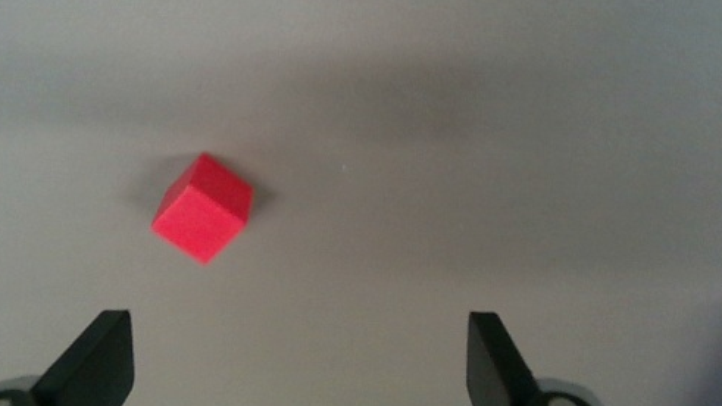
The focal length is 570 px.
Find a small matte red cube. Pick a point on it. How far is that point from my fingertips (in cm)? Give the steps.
Where the fingertips would meet: pixel (301, 348), depth ~ 16.4 cm
Small matte red cube: pixel (203, 214), depth ~ 28.5 cm
Ahead = object depth - fingertip depth = 28.5 - 16.4 = 12.1 cm
Right of the fingertips ~ -5.6 cm
Down from the fingertips ~ -2.2 cm
Total distance = sqrt(ahead**2 + right**2 + down**2) = sqrt(12.1**2 + (-5.6)**2 + (-2.2)**2) = 13.5 cm
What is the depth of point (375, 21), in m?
0.272
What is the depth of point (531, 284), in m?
0.343
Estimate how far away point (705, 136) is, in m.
0.298
